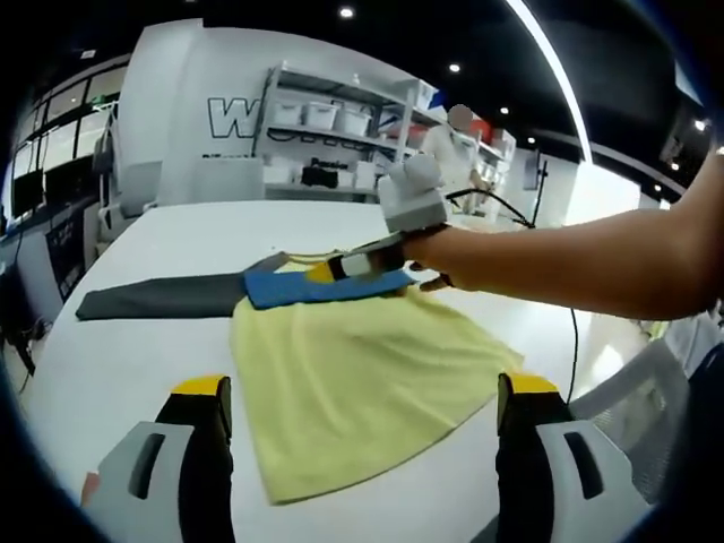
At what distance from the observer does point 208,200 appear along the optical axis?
1.058 m

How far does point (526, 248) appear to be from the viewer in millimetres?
165

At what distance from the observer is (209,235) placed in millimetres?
520

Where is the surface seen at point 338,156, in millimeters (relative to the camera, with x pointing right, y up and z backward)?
(-355, 1412, -2722)

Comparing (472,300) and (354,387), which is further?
(472,300)

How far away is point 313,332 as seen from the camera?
0.290 m

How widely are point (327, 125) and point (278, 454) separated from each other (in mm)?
2310

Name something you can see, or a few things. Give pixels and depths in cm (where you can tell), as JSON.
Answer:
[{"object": "blue sleeve", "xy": [317, 286]}, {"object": "grey chair", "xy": [639, 424]}, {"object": "yellow shirt", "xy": [362, 373], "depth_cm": 24.4}, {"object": "white table", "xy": [125, 362]}, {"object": "dark grey sleeve", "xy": [158, 296]}, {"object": "standing person", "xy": [453, 141], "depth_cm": 145.4}]

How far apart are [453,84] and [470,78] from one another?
1.108ft

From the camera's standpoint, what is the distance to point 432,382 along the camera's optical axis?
245 mm

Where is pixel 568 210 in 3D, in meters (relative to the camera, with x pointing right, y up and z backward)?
(4.471, 1.338, -3.829)

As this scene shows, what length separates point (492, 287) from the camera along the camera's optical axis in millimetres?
192

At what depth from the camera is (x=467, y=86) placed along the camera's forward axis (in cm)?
298.5

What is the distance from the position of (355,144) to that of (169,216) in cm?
262.9

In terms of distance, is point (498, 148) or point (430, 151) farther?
point (498, 148)

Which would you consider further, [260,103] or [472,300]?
[260,103]

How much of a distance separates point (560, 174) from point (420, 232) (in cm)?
609.7

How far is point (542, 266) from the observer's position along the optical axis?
15.5 centimetres
